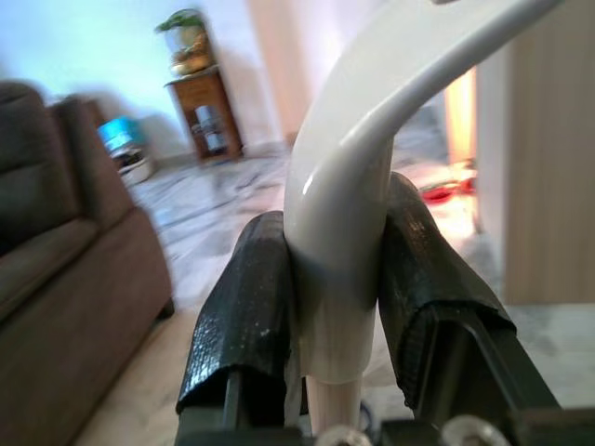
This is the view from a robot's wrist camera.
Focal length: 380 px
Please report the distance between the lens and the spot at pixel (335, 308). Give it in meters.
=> 0.081 m
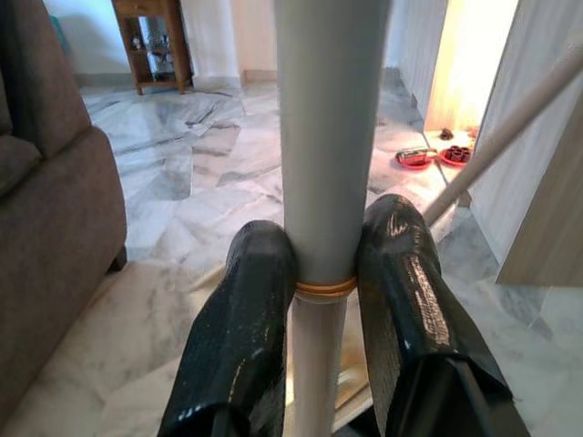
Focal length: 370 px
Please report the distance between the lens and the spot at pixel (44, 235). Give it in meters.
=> 0.809 m
